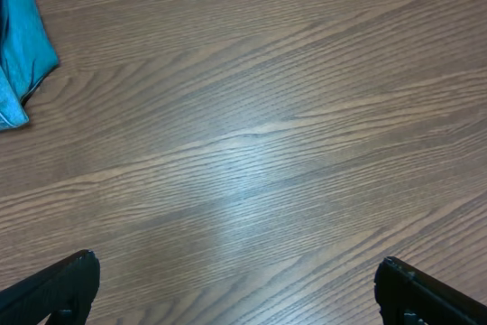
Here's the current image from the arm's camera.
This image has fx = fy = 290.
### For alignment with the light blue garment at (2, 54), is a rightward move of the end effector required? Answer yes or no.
No.

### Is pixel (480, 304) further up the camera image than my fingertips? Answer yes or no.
No.

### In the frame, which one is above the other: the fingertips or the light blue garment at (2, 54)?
The light blue garment at (2, 54).

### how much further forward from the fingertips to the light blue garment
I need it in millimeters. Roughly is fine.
276

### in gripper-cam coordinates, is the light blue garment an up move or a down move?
up

